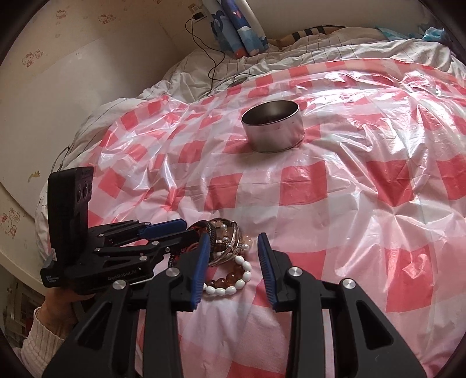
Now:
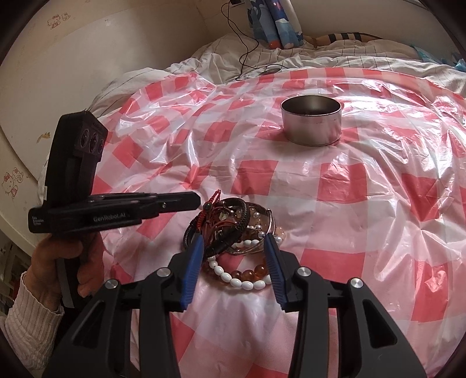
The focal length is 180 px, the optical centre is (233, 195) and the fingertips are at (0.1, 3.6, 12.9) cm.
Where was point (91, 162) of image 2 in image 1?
[85, 206]
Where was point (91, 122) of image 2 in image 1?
[80, 174]
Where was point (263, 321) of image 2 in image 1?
[236, 322]
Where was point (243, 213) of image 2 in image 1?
[209, 232]
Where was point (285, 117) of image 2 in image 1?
[246, 129]
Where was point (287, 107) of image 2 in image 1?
[247, 119]
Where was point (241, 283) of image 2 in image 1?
[215, 290]
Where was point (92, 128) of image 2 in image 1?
[82, 178]
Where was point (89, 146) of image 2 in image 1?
[83, 196]
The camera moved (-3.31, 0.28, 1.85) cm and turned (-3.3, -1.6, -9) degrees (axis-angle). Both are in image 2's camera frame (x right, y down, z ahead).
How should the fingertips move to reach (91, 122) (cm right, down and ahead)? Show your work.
Match in image 1: (80, 174)
Lens distortion: too large to triangulate
Estimated depth ≈ 11.8 cm
Right of the camera ≈ -13.4 cm
Down from the camera ≈ -6.9 cm
Offset = (right, down, depth) - fingertips = (-13.4, -6.9, 11.8) - (0.1, 3.6, 12.9) = (-13.5, -10.5, -1.1) cm
Between the fingers? no
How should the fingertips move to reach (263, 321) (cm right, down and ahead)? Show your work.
Match in image 1: (236, 322)
Lens distortion: too large to triangulate
Estimated depth ≈ 11.1 cm
Right of the camera ≈ 2.3 cm
Down from the camera ≈ 9.6 cm
Offset = (right, down, depth) - fingertips = (2.3, 9.6, 11.1) - (0.1, 3.6, 12.9) = (2.2, 6.0, -1.8) cm
Between the fingers? no
